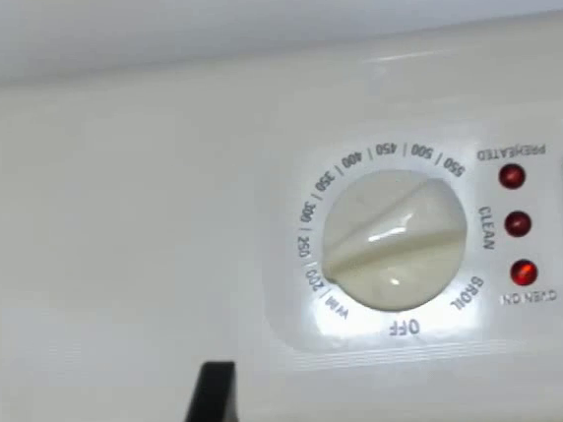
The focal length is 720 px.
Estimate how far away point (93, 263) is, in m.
0.277
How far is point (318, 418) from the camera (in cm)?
26.2
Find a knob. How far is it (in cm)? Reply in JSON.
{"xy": [392, 240], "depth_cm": 25.8}
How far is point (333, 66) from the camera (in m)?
0.272
